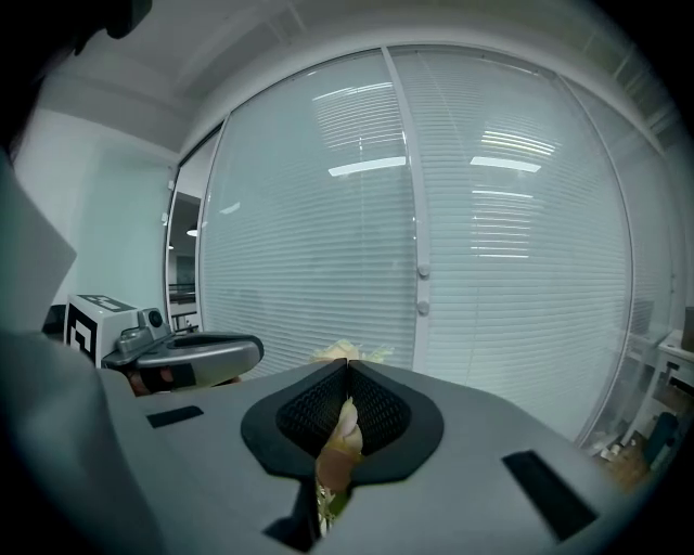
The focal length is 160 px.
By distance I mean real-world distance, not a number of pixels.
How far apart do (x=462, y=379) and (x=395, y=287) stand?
0.358 metres

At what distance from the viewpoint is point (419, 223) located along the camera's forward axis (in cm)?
39.9

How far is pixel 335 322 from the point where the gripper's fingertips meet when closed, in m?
0.409

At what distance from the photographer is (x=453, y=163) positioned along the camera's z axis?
1.234 ft

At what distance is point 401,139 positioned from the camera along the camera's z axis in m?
0.419

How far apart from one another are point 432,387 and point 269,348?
672 mm

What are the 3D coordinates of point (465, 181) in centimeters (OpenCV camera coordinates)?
(34.2, -27.8, 37.0)

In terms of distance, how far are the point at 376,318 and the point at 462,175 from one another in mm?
496

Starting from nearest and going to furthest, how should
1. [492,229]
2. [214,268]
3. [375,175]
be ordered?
[492,229], [375,175], [214,268]

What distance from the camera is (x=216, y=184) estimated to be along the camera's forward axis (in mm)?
695

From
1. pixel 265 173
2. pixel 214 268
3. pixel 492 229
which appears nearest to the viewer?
pixel 492 229

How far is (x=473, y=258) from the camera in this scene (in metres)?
0.376

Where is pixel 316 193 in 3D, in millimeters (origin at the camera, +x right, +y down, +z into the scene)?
(-105, -287, 514)

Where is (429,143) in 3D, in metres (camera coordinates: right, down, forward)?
(0.259, -0.421, 0.393)

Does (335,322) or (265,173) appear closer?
(335,322)

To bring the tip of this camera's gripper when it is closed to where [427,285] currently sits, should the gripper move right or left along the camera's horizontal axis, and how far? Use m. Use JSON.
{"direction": "right", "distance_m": 0.214}

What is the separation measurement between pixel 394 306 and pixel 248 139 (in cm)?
104.7

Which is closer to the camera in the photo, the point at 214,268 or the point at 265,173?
the point at 265,173

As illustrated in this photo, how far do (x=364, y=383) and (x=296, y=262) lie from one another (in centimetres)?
50.0

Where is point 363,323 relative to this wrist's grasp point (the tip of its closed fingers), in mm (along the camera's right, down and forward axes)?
(57, 84, 373)

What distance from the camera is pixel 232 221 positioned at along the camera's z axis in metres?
0.640

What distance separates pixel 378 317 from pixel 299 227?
390 millimetres

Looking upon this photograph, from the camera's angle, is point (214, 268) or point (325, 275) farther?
point (214, 268)

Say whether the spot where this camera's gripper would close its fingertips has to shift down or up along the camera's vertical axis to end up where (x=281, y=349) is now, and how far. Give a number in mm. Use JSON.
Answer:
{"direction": "down", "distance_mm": 221}

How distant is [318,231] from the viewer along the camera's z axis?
514mm

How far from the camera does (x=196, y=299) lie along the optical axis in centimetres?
72.1

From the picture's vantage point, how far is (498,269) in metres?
0.353
